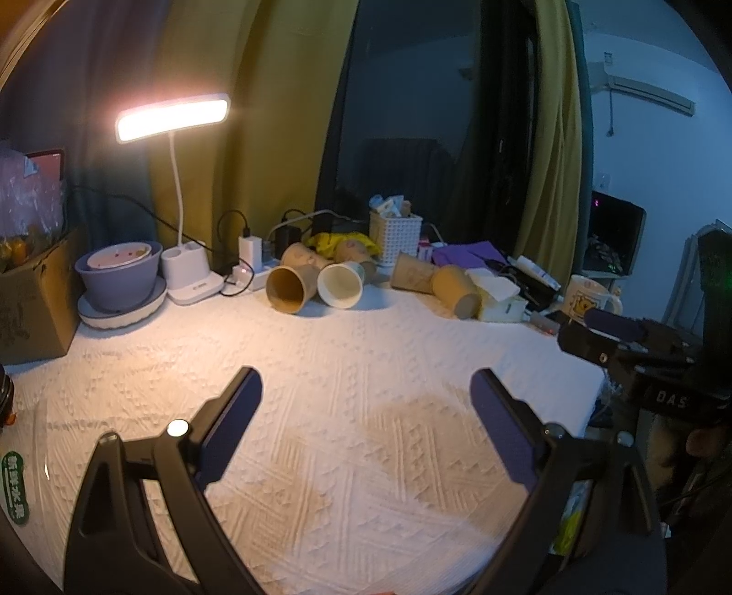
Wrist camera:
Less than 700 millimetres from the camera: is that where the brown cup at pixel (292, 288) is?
Yes

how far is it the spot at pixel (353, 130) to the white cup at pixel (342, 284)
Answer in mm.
Roughly 453 millimetres.

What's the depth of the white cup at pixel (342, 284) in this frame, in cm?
43.5 centimetres, roughly.

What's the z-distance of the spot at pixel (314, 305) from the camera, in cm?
Around 44.1 centimetres.

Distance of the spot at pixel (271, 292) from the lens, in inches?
16.5 inches from the camera.

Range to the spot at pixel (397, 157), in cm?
Roughly 76.4 centimetres from the viewpoint.

